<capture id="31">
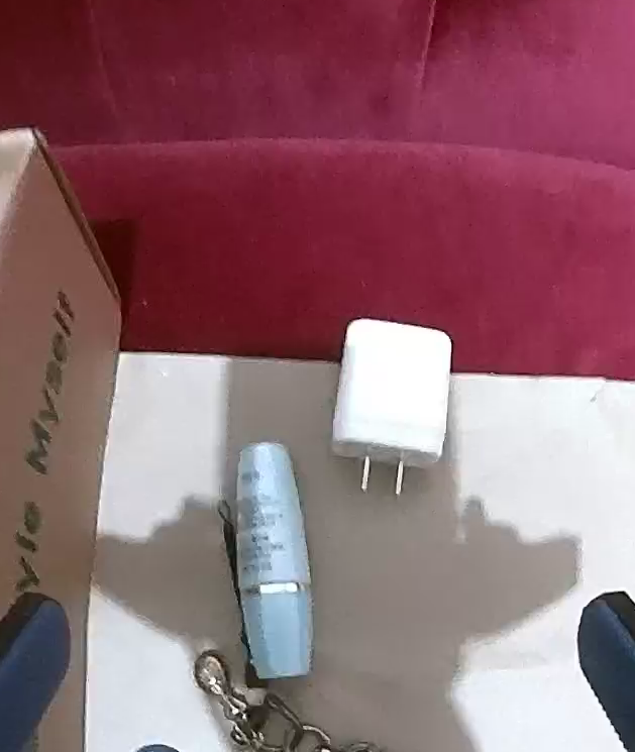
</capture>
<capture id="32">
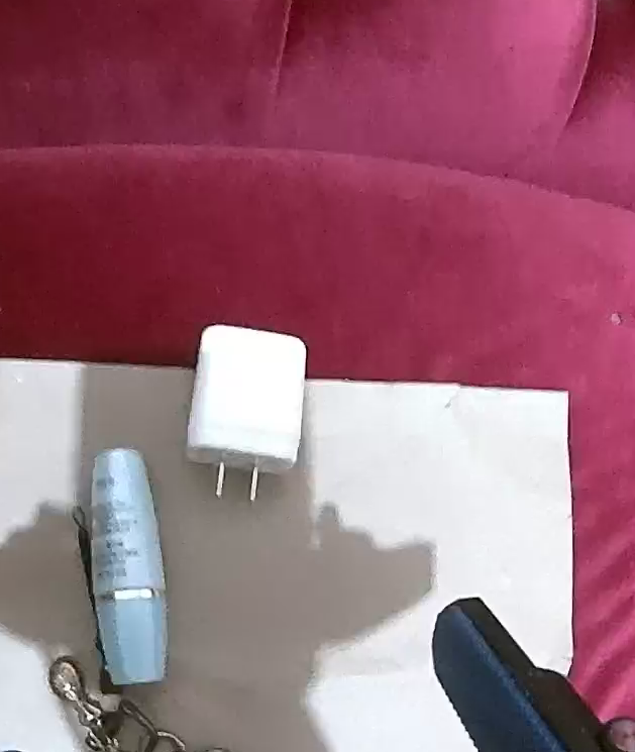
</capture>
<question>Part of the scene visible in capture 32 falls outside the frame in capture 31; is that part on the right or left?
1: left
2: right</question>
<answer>2</answer>
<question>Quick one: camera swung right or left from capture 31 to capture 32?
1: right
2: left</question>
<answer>1</answer>
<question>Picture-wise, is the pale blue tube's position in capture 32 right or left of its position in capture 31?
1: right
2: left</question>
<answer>2</answer>
